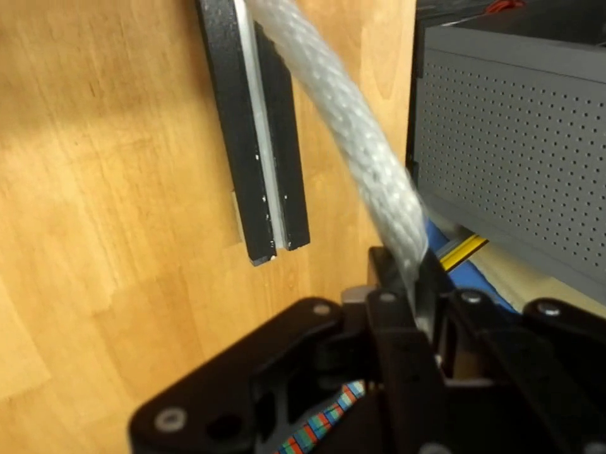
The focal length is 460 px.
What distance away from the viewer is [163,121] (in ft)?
1.400

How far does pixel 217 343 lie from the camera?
0.572 meters

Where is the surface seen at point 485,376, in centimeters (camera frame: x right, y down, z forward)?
(4.0, 3.3, 10.0)

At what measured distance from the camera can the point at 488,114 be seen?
1084 mm

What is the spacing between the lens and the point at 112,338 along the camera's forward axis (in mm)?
499

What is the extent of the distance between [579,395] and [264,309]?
0.522 m

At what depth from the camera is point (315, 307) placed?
0.390ft

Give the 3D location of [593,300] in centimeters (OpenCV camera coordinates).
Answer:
(68.0, 17.2, 105.7)

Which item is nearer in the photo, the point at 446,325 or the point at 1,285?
the point at 446,325

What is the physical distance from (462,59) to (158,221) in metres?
0.915

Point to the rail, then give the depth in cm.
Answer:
(237, 127), 40.0 cm

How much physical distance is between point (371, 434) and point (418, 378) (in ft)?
0.045

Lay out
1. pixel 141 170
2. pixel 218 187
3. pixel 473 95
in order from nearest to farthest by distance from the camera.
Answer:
pixel 141 170 < pixel 218 187 < pixel 473 95

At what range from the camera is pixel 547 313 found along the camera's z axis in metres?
0.115

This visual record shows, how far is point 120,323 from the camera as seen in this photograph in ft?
1.626

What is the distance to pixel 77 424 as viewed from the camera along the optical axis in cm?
52.4

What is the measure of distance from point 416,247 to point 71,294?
40.7 cm

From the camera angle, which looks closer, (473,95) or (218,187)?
(218,187)
